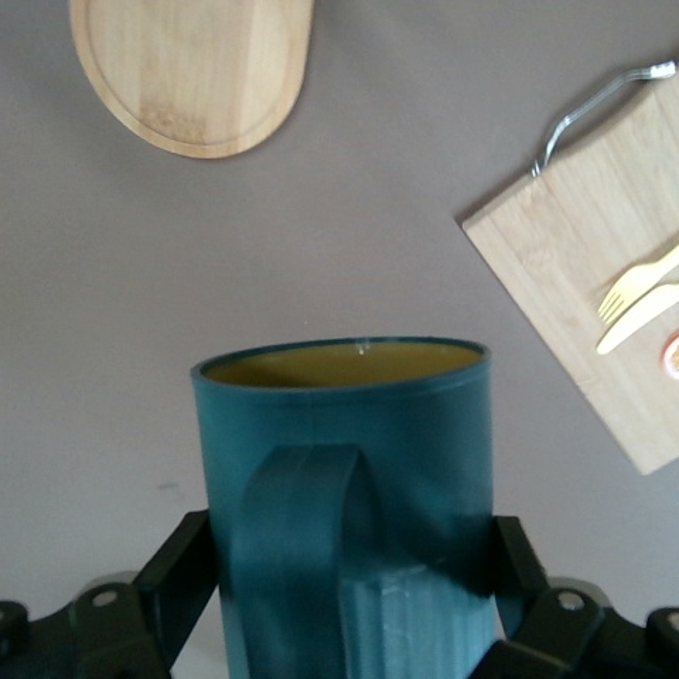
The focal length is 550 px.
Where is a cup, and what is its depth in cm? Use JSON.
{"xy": [347, 446], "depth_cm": 11.0}
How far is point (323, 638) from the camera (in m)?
0.095
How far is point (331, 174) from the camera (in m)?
0.390
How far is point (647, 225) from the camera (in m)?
0.412
